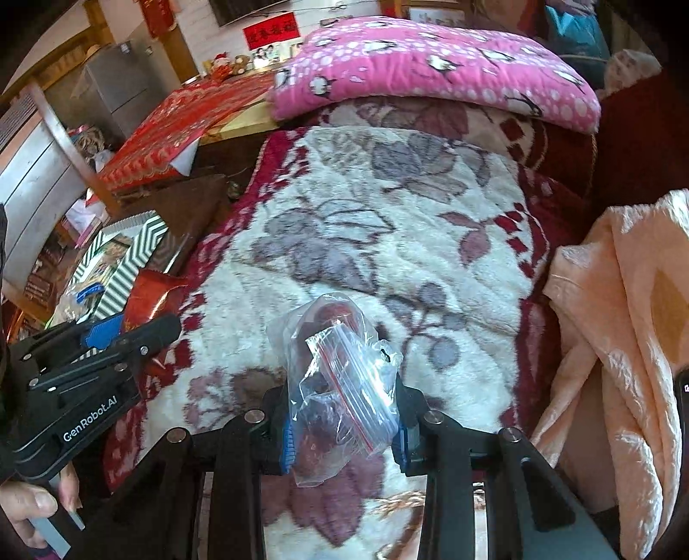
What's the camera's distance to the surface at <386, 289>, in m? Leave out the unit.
0.207

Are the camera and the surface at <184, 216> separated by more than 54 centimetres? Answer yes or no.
No.

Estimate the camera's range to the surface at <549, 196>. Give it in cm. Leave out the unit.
24.9

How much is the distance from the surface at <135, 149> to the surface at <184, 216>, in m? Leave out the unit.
1.006

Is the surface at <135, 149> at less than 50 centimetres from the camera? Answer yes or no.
No.

